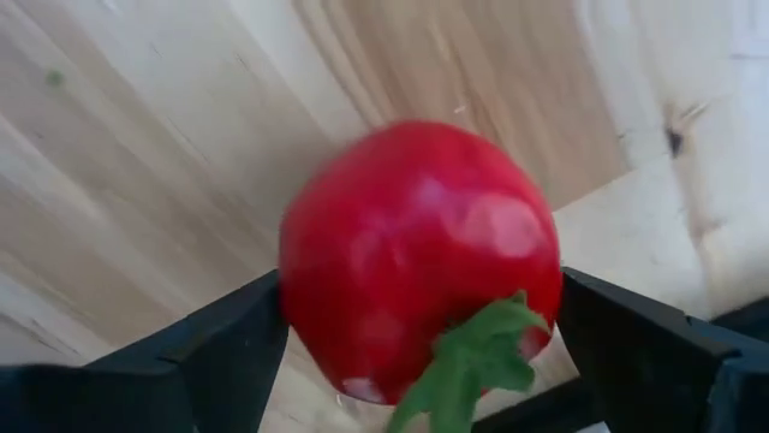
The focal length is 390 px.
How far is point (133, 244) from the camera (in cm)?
13.1
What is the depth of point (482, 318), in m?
0.07
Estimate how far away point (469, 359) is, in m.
0.07
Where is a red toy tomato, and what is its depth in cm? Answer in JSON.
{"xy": [417, 230], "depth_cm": 7.8}
